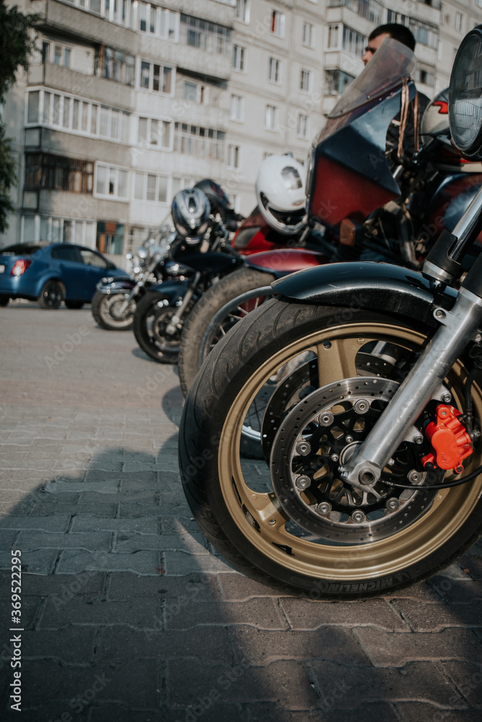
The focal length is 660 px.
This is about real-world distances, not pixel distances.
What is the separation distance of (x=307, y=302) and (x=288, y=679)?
3.65ft

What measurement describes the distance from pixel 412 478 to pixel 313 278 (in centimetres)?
74

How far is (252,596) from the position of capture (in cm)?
230

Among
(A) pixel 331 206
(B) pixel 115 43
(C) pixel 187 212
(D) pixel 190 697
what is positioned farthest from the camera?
(B) pixel 115 43

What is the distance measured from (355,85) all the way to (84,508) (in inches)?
103

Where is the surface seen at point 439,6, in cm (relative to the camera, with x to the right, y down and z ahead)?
(223, -397, 737)

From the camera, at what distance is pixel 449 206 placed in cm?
309

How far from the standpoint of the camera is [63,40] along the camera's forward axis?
35.3 m

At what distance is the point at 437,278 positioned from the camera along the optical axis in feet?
6.91

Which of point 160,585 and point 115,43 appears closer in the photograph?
point 160,585

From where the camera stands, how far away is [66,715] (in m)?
1.64

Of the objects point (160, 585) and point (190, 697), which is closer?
point (190, 697)

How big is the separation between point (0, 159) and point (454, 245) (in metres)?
25.1

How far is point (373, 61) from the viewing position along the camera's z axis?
3.50 metres

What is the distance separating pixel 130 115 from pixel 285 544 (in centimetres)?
3813

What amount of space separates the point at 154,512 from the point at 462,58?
7.23ft

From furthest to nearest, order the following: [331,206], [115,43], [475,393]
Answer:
[115,43] > [331,206] > [475,393]

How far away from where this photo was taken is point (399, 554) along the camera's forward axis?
2.28 meters

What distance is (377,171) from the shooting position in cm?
324

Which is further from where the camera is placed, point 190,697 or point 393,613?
point 393,613

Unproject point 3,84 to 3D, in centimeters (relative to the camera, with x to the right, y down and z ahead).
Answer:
(-843, -984, 2341)

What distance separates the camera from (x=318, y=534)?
224 cm

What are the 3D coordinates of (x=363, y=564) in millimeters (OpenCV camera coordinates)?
(419, 698, 2256)
